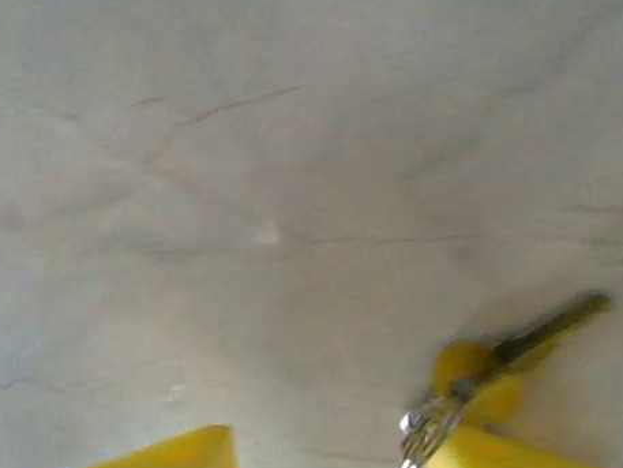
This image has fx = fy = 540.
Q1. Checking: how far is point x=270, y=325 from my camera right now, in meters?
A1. Depth: 0.097 m.

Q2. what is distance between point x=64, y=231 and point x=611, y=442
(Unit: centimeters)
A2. approx 10.3 cm

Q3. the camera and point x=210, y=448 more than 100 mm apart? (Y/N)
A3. N

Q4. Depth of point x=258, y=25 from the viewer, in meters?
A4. That's 0.072 m.

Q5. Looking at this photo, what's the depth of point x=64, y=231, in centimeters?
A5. Approximately 10.4 cm.

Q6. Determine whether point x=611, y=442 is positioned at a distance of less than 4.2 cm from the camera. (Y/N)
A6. N

